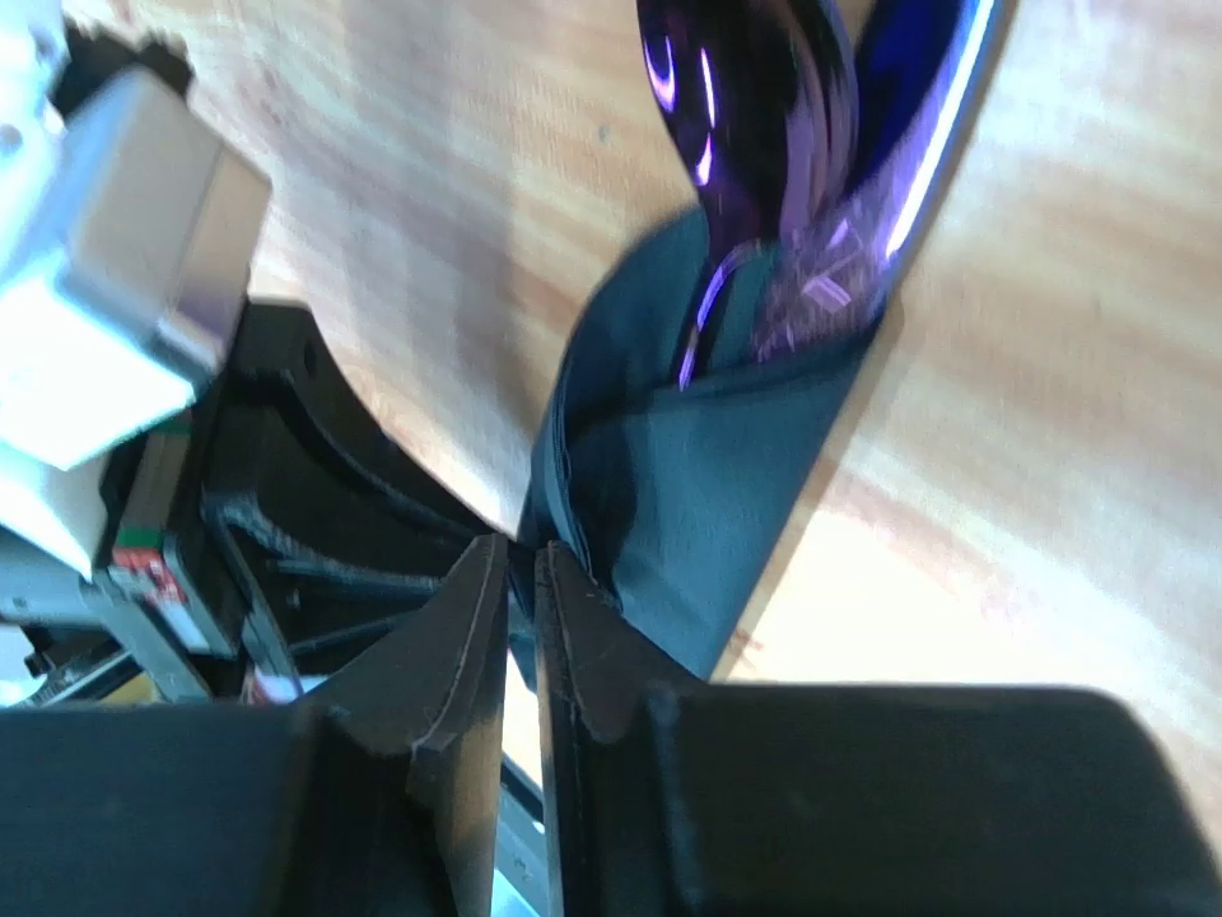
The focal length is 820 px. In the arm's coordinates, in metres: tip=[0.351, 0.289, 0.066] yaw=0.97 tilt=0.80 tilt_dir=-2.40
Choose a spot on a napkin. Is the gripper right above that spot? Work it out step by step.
Napkin: pixel (693, 478)
Spot straight below the gripper: (664, 440)
Offset right in the picture ≈ 0.008 m
Offset up in the picture ≈ -0.007 m
Picture right, in the arm's axes = (cos(yaw), sin(yaw)) = (cos(0.97), sin(0.97)) = (0.565, 0.825)
Picture up, in the arm's axes = (-sin(yaw), cos(yaw)) = (-0.825, 0.565)
Move = offset right * picture right + offset up * picture up = 0.008 * (0.565, 0.825) + (-0.007) * (-0.825, 0.565) = (0.010, 0.003) m
New position = tip + move = (0.351, 0.289) + (0.010, 0.003) = (0.361, 0.292) m
Length of the move = sqrt(0.010^2 + 0.003^2) = 0.010 m
Lined up (within 0.02 m)? 0.010 < 0.02, so yes
